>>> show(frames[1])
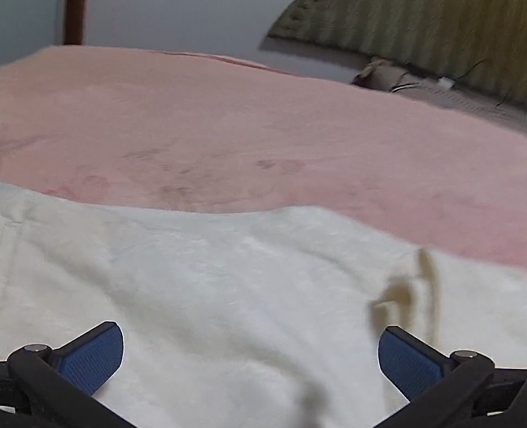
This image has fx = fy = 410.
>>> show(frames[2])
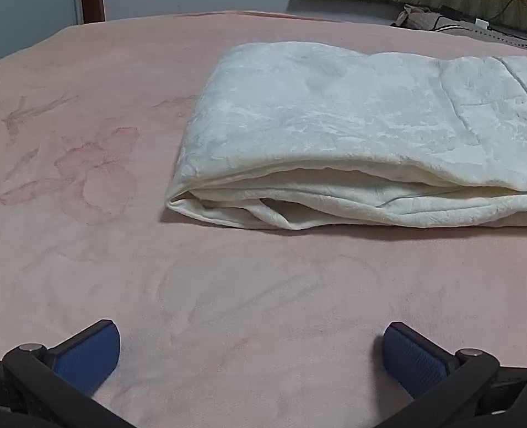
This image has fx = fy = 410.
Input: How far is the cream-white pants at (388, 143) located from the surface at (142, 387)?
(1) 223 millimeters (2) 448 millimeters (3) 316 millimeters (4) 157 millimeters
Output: (4) 157 millimeters
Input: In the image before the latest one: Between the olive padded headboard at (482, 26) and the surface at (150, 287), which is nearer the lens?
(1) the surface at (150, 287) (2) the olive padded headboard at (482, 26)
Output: (1) the surface at (150, 287)
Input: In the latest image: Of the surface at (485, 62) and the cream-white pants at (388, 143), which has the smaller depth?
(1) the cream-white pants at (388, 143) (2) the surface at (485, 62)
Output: (1) the cream-white pants at (388, 143)
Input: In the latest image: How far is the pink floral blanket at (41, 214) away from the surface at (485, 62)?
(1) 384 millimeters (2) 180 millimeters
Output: (1) 384 millimeters
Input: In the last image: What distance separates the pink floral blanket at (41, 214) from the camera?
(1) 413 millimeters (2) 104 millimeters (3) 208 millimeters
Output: (3) 208 millimeters
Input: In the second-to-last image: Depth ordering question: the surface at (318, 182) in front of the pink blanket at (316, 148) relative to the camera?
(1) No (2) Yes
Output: (2) Yes
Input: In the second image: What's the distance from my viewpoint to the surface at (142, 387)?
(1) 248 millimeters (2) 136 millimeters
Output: (2) 136 millimeters
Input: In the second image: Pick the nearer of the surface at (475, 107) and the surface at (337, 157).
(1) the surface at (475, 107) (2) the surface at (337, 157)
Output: (2) the surface at (337, 157)
